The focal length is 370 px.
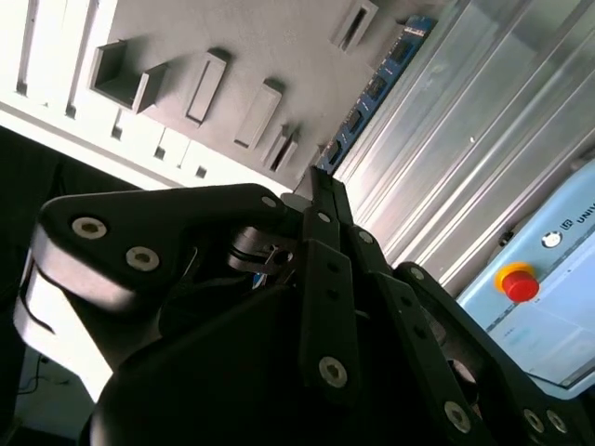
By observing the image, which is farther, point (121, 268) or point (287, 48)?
point (287, 48)

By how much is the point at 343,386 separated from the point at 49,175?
140.5 cm

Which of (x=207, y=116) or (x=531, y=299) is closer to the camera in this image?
(x=207, y=116)

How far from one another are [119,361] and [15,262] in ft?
5.578

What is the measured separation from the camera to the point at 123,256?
0.073 meters

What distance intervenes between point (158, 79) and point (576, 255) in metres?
0.399

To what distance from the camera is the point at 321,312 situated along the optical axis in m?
0.080

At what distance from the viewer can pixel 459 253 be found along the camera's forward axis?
0.382m

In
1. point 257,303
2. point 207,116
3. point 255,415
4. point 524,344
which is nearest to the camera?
point 255,415

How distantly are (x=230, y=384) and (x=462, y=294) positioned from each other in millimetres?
359

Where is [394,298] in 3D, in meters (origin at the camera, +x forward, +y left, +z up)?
(0.096, -0.026, -0.021)

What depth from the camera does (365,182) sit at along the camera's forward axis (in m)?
0.342

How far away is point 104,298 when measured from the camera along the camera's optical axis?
0.230 ft

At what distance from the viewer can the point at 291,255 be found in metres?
0.120

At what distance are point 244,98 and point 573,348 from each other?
441mm

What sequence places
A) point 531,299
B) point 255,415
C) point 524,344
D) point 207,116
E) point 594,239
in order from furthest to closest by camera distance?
point 524,344 > point 531,299 > point 594,239 > point 207,116 > point 255,415

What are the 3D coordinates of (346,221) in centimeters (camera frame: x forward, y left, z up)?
(13.8, -1.9, -0.1)

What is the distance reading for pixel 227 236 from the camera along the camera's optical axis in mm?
110

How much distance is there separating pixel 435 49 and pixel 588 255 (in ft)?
0.800

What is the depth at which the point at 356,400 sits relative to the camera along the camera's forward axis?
0.065 m

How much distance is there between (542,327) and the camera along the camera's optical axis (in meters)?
0.390

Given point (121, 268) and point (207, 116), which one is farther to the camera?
point (207, 116)

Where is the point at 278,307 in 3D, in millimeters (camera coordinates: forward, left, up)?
(84, 4, -20)
